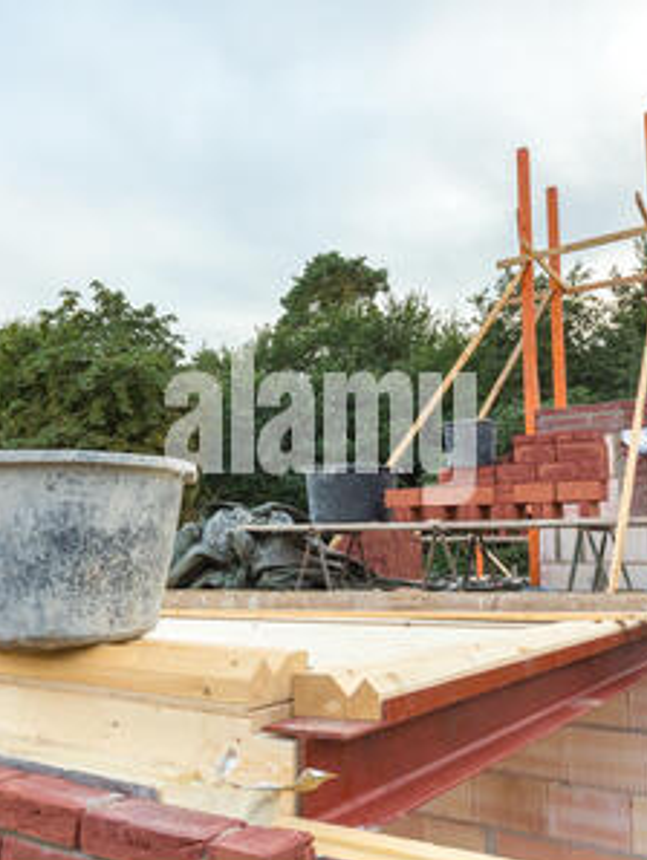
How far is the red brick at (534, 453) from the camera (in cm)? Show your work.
Opposite edges: (512, 452), (557, 452)
Actual span ≈ 33.4 cm
Span in pixels = 557 - 512 = 45 px
Focal length ≈ 730 px
Distance = focal length · actual span / span in pixels = 730 · 33.4 / 45 = 541.8 cm
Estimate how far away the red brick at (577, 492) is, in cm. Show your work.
Opposite edges: (556, 493), (606, 490)
Actual span ≈ 35.9 cm
Span in pixels = √((606 - 556)² + (493 - 490)²) = 50 px
Distance = focal length · actual span / span in pixels = 730 · 35.9 / 50 = 524.1 cm
